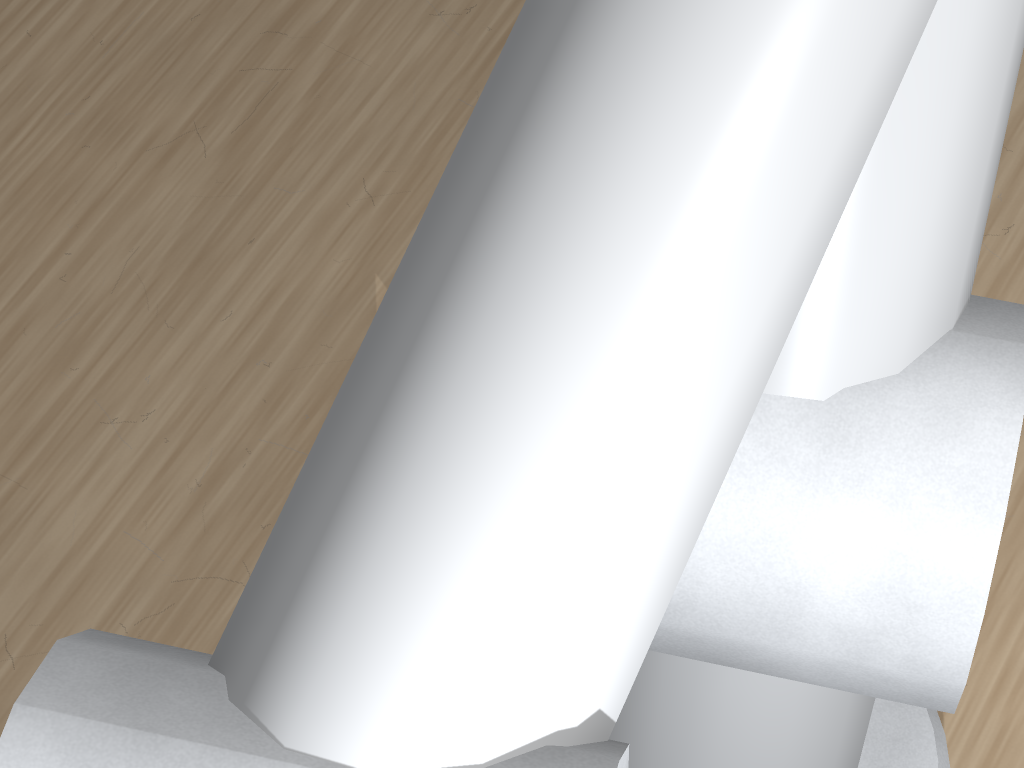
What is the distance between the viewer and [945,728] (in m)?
0.780

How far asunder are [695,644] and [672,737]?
66 millimetres

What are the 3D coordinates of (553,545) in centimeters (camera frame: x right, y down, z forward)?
(0.7, 2.9, 47.1)

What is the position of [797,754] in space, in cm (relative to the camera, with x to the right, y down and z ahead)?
(7.2, 9.3, 66.5)

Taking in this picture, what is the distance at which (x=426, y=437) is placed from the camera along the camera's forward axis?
47.5 cm

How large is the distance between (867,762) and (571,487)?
0.288 m

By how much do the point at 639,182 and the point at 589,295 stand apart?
2.3 cm

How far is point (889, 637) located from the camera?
1.919 ft

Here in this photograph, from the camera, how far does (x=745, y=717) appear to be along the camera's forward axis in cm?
64.7

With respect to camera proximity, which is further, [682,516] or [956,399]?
[956,399]

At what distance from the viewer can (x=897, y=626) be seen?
58.2cm

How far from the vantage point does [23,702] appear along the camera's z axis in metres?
0.466

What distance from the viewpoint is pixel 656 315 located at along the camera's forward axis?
0.480 meters

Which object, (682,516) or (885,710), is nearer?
(682,516)

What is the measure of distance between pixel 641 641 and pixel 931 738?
26.8 centimetres

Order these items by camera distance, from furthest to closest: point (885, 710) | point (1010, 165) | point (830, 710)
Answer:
1. point (1010, 165)
2. point (885, 710)
3. point (830, 710)

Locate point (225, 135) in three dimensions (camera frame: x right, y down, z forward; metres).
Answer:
(-0.099, -0.086, 0.916)

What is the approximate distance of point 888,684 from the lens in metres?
0.601

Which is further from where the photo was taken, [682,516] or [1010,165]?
[1010,165]

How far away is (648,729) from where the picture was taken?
0.670 m

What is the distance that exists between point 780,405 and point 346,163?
36.0cm

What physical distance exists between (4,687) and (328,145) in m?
0.234

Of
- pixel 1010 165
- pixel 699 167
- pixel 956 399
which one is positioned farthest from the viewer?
pixel 1010 165
